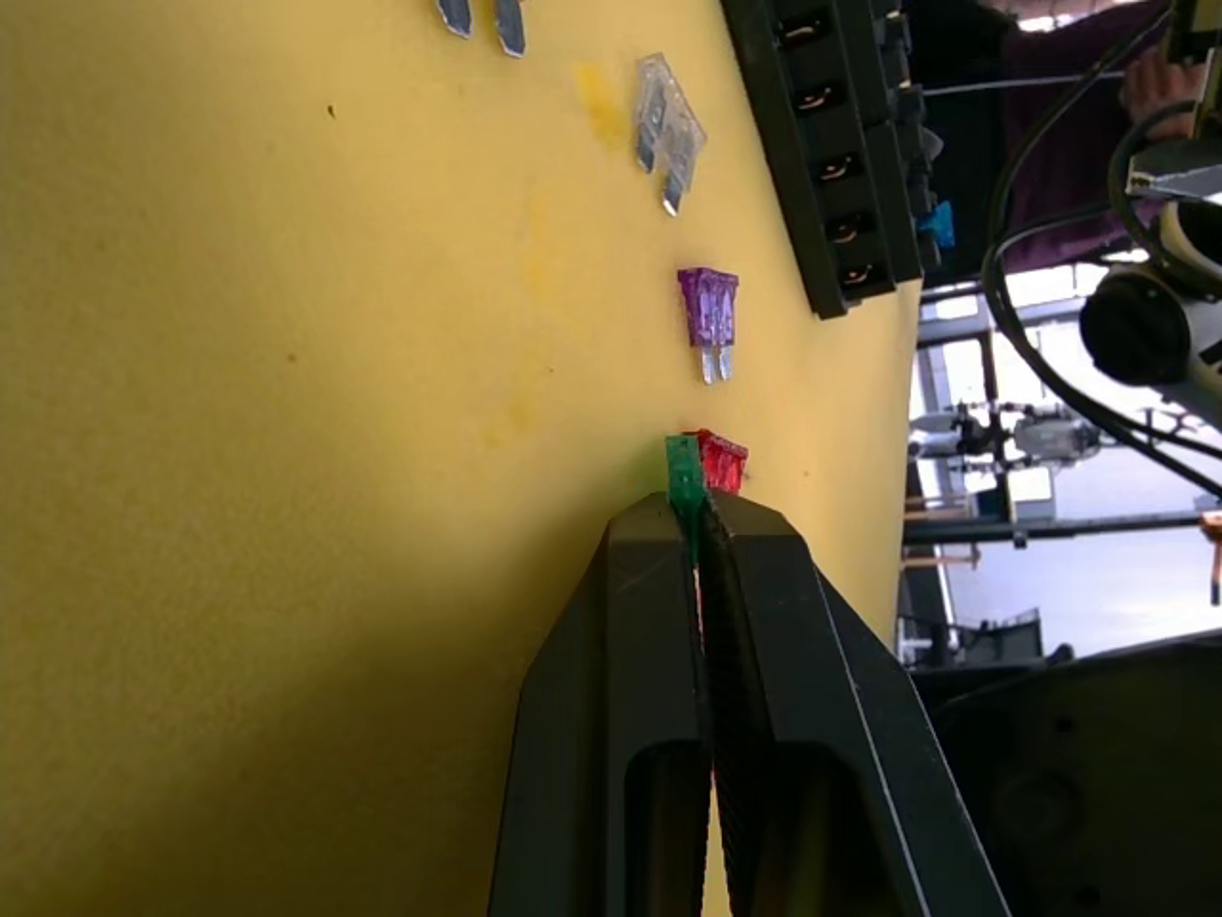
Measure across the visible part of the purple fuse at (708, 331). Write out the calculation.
Actual span ≈ 1.9 cm
Edge pixels: (708, 268), (708, 383)
Span in pixels = 383 - 268 = 115 px
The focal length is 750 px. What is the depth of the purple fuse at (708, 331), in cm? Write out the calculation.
Distance = focal length × actual span / span in pixels = 750 × 1.9 / 115 = 12.4 cm
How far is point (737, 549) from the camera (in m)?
0.078
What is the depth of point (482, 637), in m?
0.073
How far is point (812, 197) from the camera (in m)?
0.182
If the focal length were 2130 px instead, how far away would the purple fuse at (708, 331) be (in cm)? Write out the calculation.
Distance = focal length × actual span / span in pixels = 2130 × 1.9 / 115 = 35.2 cm
